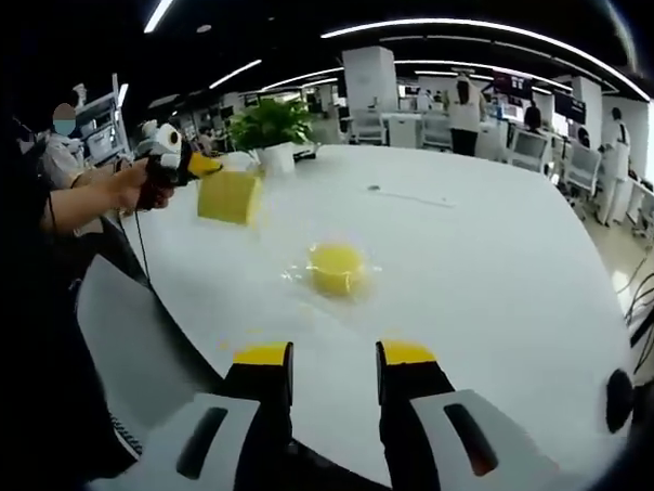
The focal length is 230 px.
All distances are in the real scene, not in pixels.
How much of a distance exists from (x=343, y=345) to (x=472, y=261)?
26.2 cm

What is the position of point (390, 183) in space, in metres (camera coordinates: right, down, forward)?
(0.194, -0.190, 0.668)

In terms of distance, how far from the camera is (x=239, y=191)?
28.5cm

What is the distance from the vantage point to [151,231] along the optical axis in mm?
684

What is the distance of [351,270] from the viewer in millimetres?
323

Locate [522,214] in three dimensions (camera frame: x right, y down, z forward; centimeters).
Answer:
(50.9, -8.0, 43.3)

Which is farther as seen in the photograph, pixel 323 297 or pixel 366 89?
pixel 366 89

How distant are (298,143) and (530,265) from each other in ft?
2.756

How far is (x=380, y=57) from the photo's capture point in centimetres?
383.3

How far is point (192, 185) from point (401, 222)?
1162mm

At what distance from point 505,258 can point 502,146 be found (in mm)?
2926

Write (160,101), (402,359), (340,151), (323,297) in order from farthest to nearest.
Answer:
1. (160,101)
2. (340,151)
3. (323,297)
4. (402,359)

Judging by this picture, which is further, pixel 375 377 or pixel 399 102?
pixel 399 102

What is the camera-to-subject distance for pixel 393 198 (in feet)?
1.888

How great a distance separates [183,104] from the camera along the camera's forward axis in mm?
4012

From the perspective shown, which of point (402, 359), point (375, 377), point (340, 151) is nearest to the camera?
point (402, 359)

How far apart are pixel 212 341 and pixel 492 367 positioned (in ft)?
1.230

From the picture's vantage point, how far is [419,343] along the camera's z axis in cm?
24.7

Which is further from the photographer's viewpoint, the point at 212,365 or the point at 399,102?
the point at 399,102

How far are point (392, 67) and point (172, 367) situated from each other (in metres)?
6.283

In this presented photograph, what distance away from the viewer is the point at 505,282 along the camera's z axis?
0.286m

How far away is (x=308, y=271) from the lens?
1.282 feet

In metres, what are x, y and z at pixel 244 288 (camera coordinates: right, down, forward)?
(-0.144, 0.075, 0.376)
